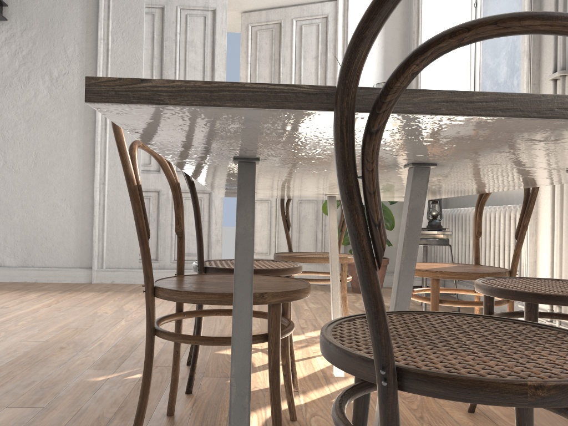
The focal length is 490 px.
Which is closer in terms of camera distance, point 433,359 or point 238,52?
point 433,359

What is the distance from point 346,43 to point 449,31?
4.56 meters

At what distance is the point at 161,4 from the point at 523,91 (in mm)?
3333

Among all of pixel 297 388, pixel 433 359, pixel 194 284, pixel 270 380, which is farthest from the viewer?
pixel 297 388

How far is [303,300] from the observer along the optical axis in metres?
3.86

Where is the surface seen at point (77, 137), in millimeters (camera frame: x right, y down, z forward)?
(-1951, -757, 4656)

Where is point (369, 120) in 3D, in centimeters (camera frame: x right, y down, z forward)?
(10, -11, 55)

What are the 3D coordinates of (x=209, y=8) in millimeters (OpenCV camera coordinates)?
(-721, -2023, 4757)

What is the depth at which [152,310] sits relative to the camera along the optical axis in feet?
4.10

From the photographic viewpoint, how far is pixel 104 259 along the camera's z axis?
4.65m

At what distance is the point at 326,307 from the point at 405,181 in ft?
7.46

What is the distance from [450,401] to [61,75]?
444 centimetres

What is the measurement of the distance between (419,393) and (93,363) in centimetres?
185

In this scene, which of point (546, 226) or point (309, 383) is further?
point (546, 226)

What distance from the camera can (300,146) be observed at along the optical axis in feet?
2.74

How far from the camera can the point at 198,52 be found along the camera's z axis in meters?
4.77

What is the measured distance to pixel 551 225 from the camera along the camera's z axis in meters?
2.40

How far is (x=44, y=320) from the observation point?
2.93 meters

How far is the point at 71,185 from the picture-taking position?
4649mm

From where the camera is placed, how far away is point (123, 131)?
4684mm

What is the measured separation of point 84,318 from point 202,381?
1466 millimetres

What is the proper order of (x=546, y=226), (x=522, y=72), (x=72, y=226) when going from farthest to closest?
1. (x=72, y=226)
2. (x=522, y=72)
3. (x=546, y=226)

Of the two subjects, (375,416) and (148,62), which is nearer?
(375,416)
